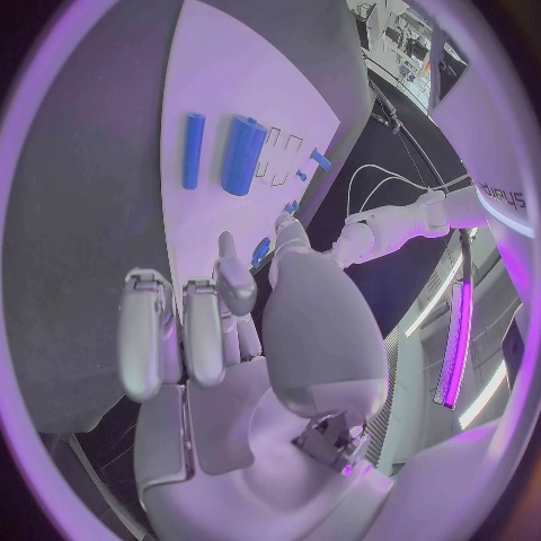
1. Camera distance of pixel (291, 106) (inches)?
It's about 5.9 in away.
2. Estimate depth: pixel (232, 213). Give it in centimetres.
It's 21.6 cm away.
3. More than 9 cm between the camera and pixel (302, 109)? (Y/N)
Y
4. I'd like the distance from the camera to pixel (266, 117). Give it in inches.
About 5.5 in.
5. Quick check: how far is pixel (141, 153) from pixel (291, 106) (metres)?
Looks like 0.178 m.
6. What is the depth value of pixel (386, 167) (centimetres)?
Looks like 50.8 cm.
